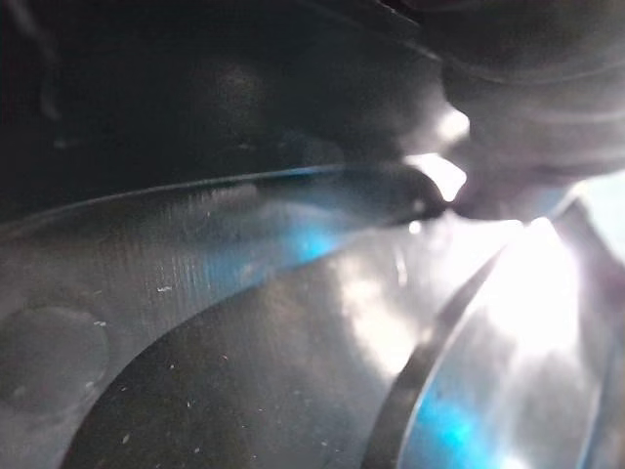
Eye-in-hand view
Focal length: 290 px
The spot at (400, 69) has a depth from the camera of 8.1 centimeters.
The camera sees the spot at (59, 366) at a depth of 9.8 centimeters.
Judging by eye, the spot at (91, 104) is 8.2 centimeters from the camera.
Comparing the spot at (6, 173) and the spot at (64, 335), the more distant object is the spot at (64, 335).
From where the picture was taken, the spot at (67, 112) is about 8.2 centimeters away.
